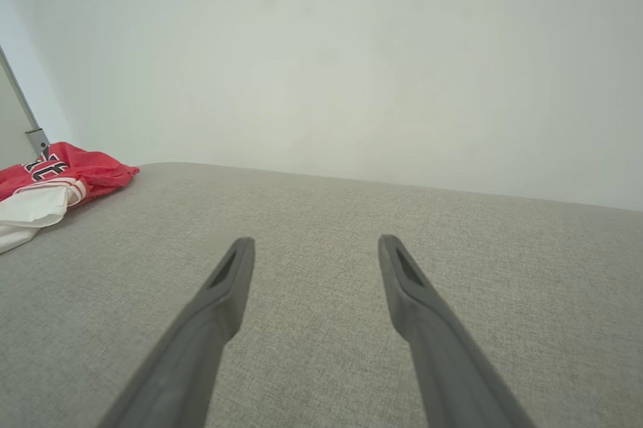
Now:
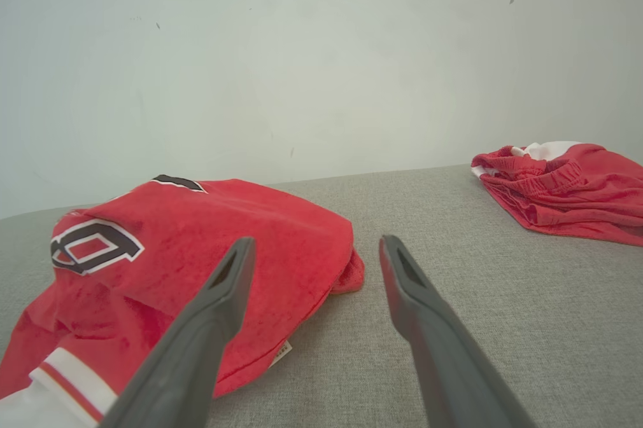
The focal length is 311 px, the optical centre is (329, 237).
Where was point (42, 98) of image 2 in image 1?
[214, 46]
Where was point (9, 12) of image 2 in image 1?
out of view
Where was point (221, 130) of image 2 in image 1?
[394, 108]
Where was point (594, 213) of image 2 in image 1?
out of view
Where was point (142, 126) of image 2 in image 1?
[306, 91]
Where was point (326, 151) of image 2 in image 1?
[524, 157]
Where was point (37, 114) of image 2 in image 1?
[207, 63]
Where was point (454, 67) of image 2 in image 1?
out of view
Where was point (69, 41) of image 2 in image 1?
out of view
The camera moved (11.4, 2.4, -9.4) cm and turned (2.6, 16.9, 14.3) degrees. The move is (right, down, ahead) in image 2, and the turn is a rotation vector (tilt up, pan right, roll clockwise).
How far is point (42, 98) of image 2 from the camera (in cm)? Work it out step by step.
In image 1: (214, 46)
Lens distortion: too large to triangulate
Estimated depth ≈ 59.8 cm
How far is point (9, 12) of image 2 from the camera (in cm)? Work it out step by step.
In image 1: out of view, so can't triangulate
Estimated depth ≈ 52.8 cm
